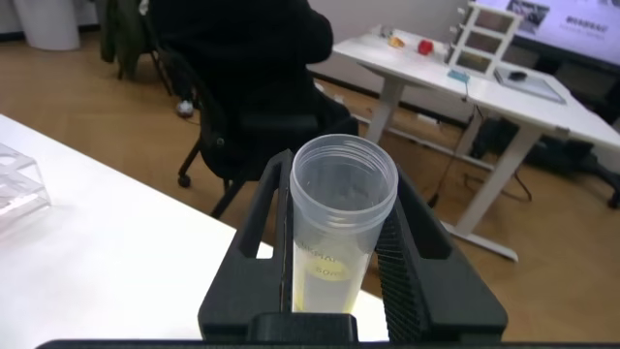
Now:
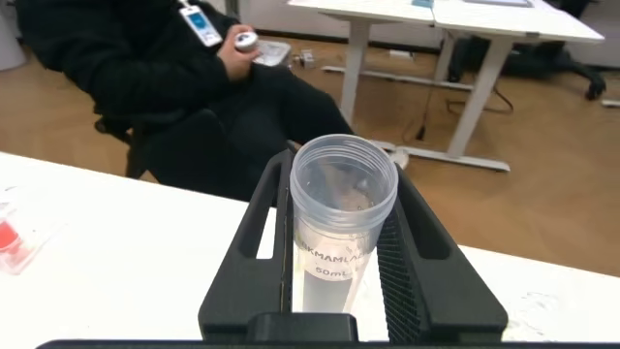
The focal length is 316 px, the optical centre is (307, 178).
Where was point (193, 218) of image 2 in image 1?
[173, 232]
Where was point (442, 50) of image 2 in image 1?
[469, 126]
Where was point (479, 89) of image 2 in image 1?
[499, 171]
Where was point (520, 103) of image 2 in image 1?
[540, 194]
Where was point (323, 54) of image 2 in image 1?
[353, 103]
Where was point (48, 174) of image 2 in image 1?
[48, 153]
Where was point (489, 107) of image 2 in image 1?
[507, 191]
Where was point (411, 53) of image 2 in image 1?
[438, 121]
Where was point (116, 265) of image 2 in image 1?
[78, 262]
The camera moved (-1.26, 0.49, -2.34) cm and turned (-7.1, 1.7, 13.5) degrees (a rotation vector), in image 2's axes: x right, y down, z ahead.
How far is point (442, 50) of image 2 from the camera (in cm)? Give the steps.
Same point in image 1: (469, 126)
Lens distortion: small
Without the rotation = (469, 126) rotated by (7.1, -1.7, -13.5) degrees = (441, 50)
Parallax in x = 441 - 442 = -1 px, too small to triangulate
Depth by eye: about 222.1 cm
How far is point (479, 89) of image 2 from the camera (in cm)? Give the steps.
Same point in image 1: (499, 171)
Lens distortion: small
Without the rotation = (499, 171) rotated by (7.1, -1.7, -13.5) degrees = (478, 88)
Parallax in x = 478 - 479 = -1 px, too small to triangulate
Depth by eye: about 139.6 cm
